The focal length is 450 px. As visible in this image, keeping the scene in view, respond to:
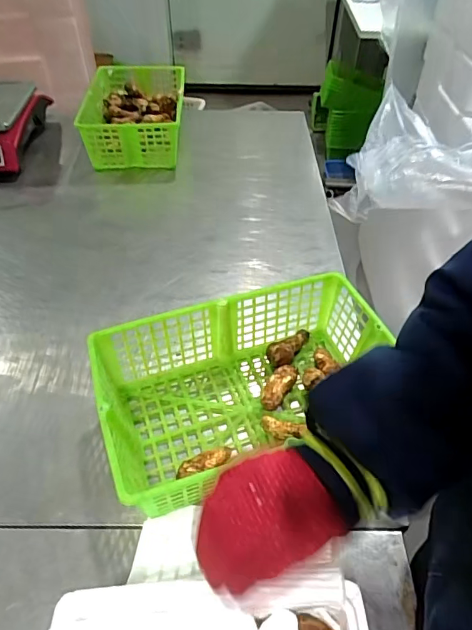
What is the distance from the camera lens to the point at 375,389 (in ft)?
1.02

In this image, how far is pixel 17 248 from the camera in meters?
0.78

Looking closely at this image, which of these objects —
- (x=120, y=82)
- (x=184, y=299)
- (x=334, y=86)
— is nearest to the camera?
(x=184, y=299)

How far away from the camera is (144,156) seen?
93.7 centimetres

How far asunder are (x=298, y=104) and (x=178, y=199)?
1.83 meters

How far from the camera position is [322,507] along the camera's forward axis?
0.28 metres

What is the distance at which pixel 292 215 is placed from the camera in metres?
0.87

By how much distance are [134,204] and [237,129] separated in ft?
1.19

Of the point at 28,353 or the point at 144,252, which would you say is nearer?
the point at 28,353

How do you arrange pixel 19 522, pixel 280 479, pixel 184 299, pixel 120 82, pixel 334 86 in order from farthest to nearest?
pixel 334 86 > pixel 120 82 > pixel 184 299 > pixel 19 522 > pixel 280 479

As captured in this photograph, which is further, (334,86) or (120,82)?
(334,86)

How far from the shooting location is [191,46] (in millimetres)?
2321

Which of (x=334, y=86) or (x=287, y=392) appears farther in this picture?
(x=334, y=86)

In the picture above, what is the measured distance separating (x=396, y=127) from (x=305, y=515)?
3.620 ft

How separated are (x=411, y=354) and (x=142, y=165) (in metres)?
0.79

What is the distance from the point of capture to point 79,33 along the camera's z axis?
1732mm

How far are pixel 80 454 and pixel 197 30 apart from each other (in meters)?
2.32

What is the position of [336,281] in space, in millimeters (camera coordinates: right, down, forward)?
(135, -44, 605)

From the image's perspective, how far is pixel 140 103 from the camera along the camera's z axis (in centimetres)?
105.9

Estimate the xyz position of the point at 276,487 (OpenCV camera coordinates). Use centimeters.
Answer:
(2.6, 11.0, 28.1)

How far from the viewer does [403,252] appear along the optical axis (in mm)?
1305

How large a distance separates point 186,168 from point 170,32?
1.73 m

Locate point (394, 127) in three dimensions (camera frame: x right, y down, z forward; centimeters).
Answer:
(39.6, -46.6, 114.4)
